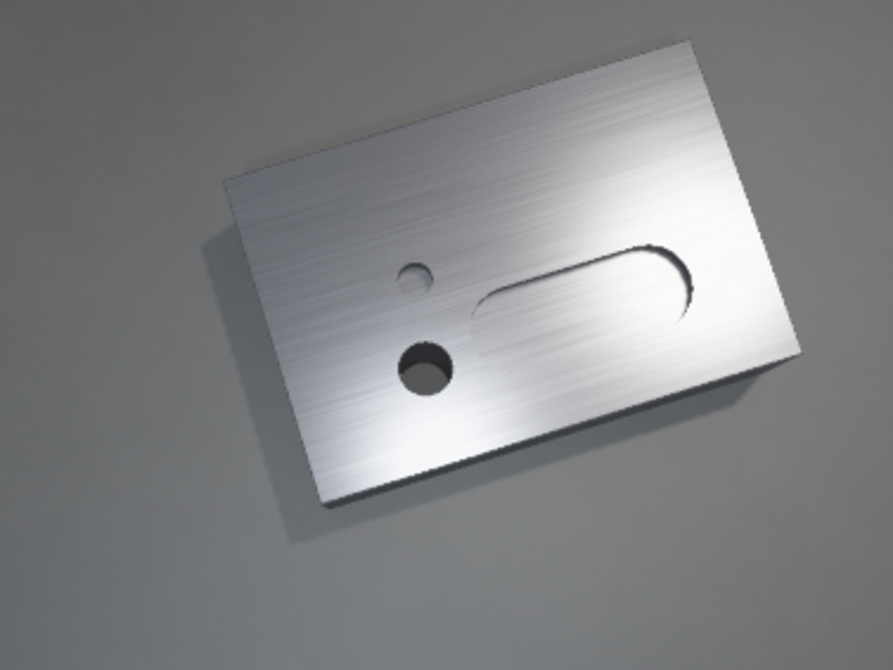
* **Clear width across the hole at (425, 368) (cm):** 2
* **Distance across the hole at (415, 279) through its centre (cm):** 1
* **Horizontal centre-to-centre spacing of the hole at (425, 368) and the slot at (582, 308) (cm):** 5
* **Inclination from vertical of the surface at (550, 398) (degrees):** 90
